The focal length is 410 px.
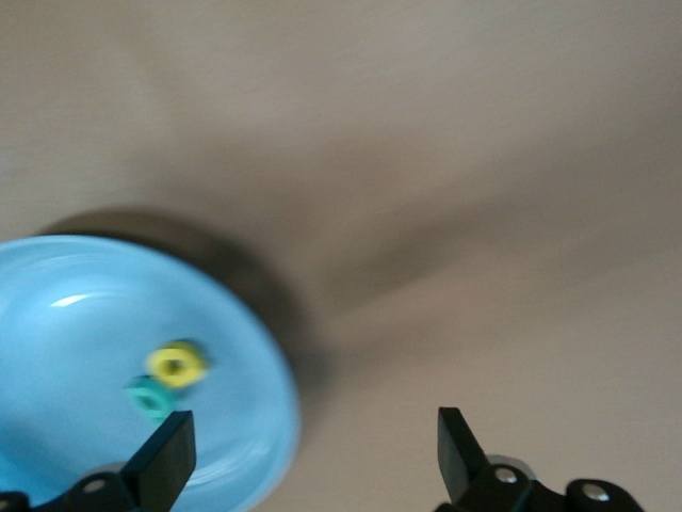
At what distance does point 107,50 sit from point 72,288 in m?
0.117

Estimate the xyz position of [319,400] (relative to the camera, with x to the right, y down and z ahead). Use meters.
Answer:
(-0.015, 0.083, 0.245)

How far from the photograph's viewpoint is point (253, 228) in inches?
8.05

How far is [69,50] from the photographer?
174 mm

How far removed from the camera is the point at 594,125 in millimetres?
187

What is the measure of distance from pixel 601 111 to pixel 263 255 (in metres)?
0.172

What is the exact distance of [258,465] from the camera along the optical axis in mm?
245

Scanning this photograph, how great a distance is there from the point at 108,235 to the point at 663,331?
0.991ft

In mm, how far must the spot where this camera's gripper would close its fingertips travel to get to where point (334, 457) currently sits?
117

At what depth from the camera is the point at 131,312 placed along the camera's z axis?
21.7 cm

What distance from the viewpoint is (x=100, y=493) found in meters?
0.100

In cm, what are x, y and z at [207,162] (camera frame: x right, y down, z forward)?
(-6.4, -4.6, 19.2)

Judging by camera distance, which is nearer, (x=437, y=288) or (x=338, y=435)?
(x=437, y=288)

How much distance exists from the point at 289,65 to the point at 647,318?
0.228 meters

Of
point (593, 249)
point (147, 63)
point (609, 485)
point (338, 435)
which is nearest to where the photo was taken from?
point (609, 485)

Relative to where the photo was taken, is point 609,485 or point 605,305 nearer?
point 609,485

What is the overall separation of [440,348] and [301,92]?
0.152 meters

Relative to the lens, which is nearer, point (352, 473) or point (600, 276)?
point (600, 276)

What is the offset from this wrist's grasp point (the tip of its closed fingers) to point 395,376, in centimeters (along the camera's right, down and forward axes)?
(4.0, 0.5, 7.5)

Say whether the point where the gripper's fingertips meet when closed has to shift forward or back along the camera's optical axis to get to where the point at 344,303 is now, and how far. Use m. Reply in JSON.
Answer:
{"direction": "forward", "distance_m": 0.056}

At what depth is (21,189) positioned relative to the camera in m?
0.196

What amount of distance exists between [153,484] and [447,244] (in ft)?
0.518

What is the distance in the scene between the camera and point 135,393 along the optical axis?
0.228 meters

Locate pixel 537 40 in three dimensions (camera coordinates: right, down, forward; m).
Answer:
(0.082, -0.094, 0.174)

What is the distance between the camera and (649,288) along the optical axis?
0.218 meters

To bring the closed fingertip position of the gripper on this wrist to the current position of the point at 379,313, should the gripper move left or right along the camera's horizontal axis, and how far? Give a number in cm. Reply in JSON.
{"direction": "right", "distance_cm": 2.9}

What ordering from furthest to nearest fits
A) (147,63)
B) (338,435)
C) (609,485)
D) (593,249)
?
(338,435), (593,249), (147,63), (609,485)
